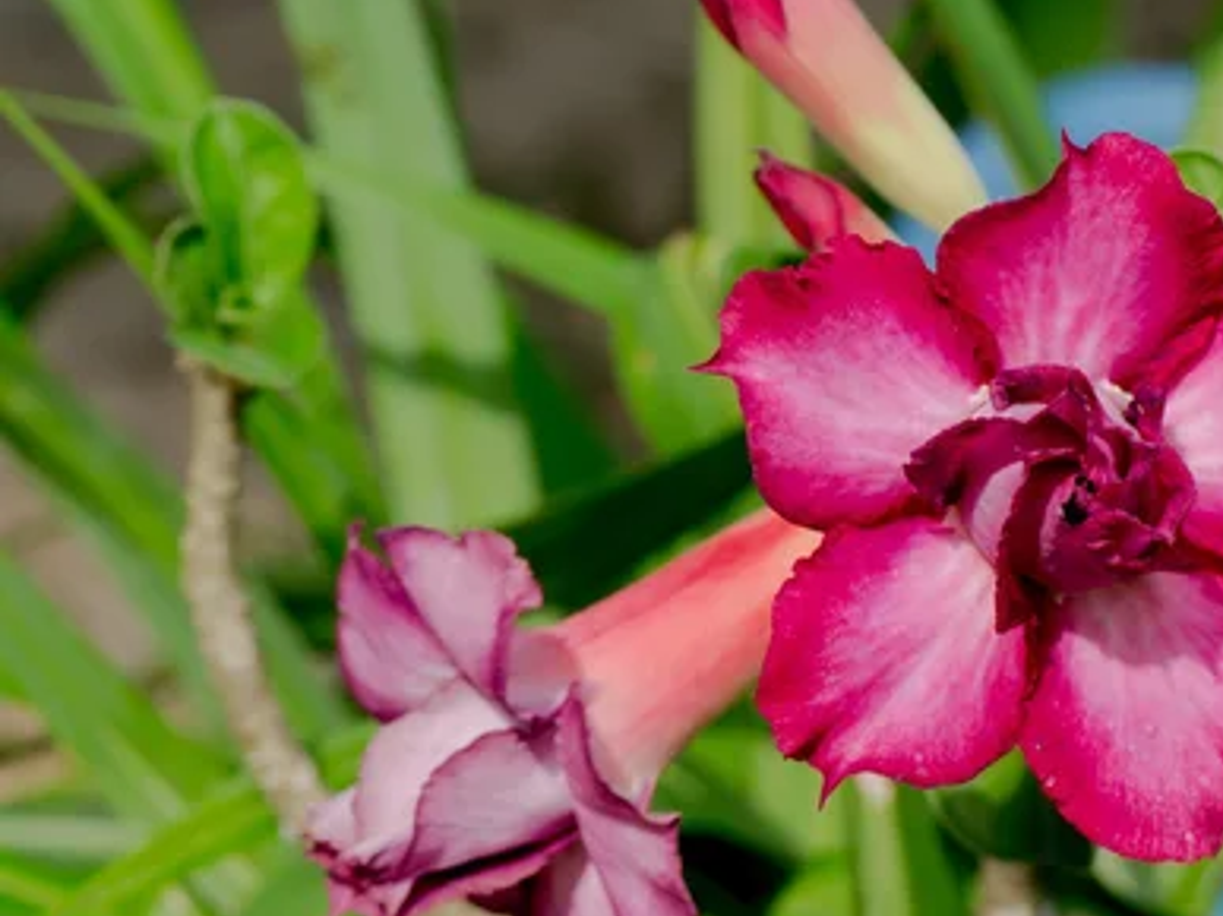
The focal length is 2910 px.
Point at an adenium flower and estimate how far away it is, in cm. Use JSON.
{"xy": [1063, 497], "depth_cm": 28.2}
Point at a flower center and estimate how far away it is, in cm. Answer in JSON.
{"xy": [1060, 481], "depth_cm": 28.2}
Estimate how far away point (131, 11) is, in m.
0.512
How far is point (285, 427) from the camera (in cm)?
48.9
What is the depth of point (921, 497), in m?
0.293
